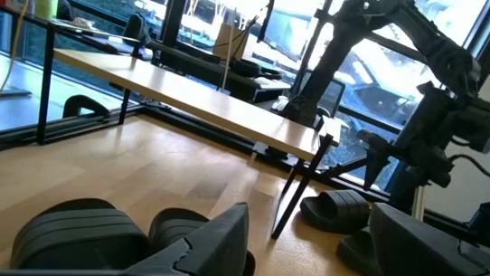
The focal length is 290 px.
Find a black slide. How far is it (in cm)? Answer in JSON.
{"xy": [335, 212], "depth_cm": 55.7}
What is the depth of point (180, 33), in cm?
109.5
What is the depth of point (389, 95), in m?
3.49
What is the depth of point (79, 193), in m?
0.37
